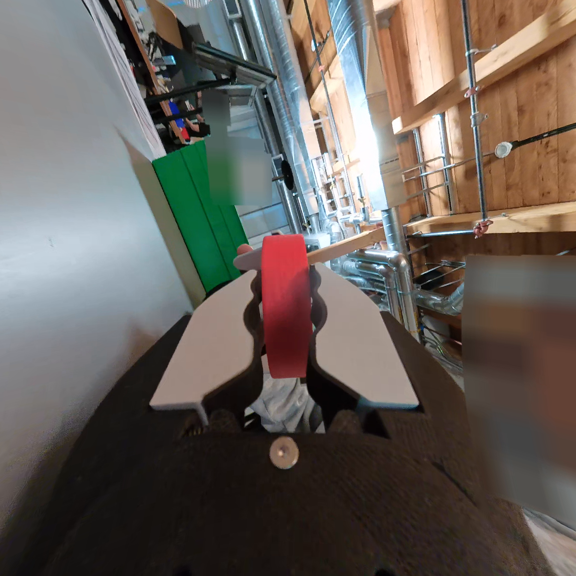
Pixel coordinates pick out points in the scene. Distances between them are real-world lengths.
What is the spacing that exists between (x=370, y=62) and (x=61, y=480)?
337.2 centimetres

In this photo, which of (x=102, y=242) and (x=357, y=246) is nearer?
(x=102, y=242)

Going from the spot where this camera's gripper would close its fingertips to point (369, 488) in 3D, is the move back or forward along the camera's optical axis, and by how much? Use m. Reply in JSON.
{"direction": "back", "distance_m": 0.099}

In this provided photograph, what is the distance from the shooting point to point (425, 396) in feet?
0.21

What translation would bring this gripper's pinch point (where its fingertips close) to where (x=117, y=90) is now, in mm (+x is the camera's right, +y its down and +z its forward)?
(-248, -279, 209)

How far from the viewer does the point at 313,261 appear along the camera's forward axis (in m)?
3.26

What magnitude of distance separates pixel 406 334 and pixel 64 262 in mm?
144

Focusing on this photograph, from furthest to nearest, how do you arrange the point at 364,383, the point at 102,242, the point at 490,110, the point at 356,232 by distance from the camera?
the point at 356,232 > the point at 490,110 > the point at 102,242 > the point at 364,383

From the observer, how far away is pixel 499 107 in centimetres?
217.1

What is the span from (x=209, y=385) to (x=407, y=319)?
3277mm

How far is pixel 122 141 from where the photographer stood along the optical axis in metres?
0.28

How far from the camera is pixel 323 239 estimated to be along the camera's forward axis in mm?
4719

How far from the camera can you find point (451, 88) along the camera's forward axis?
83.40 inches

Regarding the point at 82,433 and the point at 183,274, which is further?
the point at 183,274

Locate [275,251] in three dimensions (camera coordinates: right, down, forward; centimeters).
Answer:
(-0.7, -2.0, 13.1)

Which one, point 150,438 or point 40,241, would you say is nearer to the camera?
point 150,438

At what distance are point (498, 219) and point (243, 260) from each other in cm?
276.7

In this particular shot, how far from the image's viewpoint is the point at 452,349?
330.8 centimetres

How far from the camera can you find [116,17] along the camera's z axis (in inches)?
71.11

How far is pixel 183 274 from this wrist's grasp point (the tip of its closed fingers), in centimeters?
22.6

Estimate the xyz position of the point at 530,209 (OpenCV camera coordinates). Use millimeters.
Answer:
(2108, -681, 2097)

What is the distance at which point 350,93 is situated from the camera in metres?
2.64

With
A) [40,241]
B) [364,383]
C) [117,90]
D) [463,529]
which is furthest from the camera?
[117,90]

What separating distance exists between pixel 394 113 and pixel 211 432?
406.5 centimetres

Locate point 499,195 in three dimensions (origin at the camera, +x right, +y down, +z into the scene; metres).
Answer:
(2.126, -0.929, 2.435)

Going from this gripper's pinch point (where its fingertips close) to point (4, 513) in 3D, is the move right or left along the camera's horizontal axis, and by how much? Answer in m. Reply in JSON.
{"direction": "left", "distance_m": 0.064}

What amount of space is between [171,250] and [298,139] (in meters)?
5.46
